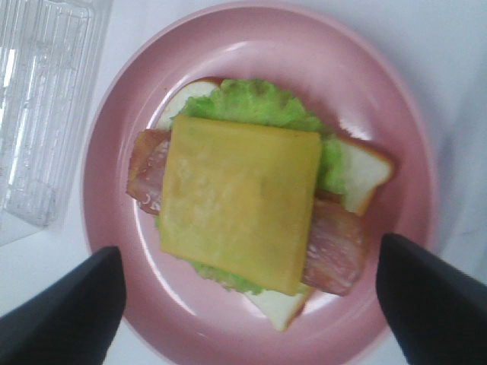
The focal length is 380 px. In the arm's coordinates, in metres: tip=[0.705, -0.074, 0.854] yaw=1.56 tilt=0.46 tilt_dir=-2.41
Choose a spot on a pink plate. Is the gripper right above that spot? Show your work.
Pink plate: at (195, 322)
Spot straight below the gripper: (287, 227)
Error right in the picture: about -0.064 m
Error up in the picture: about -0.069 m
Picture right, in the arm's axes = (cos(yaw), sin(yaw)) = (cos(1.56), sin(1.56)) = (0.011, 1.000)
Picture up, in the arm's axes = (-sin(yaw), cos(yaw)) = (-1.000, 0.011)
Move = error right * picture right + error up * picture up = -0.064 * (0.011, 1.000) + (-0.069) * (-1.000, 0.011) = (0.068, -0.065) m
Target = tip + move = (0.705, -0.074) + (0.068, -0.065) = (0.773, -0.139) m
Distance to move = sqrt(0.068^2 + (-0.065)^2) = 0.094 m
Lined up (within 0.02 m)? 0.094 >= 0.02, so no
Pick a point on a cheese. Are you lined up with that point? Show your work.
Cheese: at (239, 184)
Spot straight below the gripper: (287, 227)
Error right in the picture: about -0.026 m
Error up in the picture: about 0.021 m
Picture right, in the arm's axes = (cos(yaw), sin(yaw)) = (cos(1.56), sin(1.56)) = (0.011, 1.000)
Picture up, in the arm's axes = (-sin(yaw), cos(yaw)) = (-1.000, 0.011)
Move = error right * picture right + error up * picture up = -0.026 * (0.011, 1.000) + 0.021 * (-1.000, 0.011) = (-0.021, -0.026) m
Target = tip + move = (0.705, -0.074) + (-0.021, -0.026) = (0.684, -0.100) m
Distance to move = sqrt((-0.021)^2 + (-0.026)^2) = 0.033 m
Lined up (within 0.02 m)? 0.033 >= 0.02, so no
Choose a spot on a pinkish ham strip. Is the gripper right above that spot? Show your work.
Pinkish ham strip: at (337, 247)
Spot straight below the gripper: (287, 227)
Error right in the picture: about 0.024 m
Error up in the picture: about -0.007 m
Picture right, in the arm's axes = (cos(yaw), sin(yaw)) = (cos(1.56), sin(1.56)) = (0.011, 1.000)
Picture up, in the arm's axes = (-sin(yaw), cos(yaw)) = (-1.000, 0.011)
Move = error right * picture right + error up * picture up = 0.024 * (0.011, 1.000) + (-0.007) * (-1.000, 0.011) = (0.007, 0.024) m
Target = tip + move = (0.705, -0.074) + (0.007, 0.024) = (0.712, -0.050) m
Distance to move = sqrt(0.007^2 + 0.024^2) = 0.025 m
Lined up (within 0.02 m)? 0.025 >= 0.02, so no
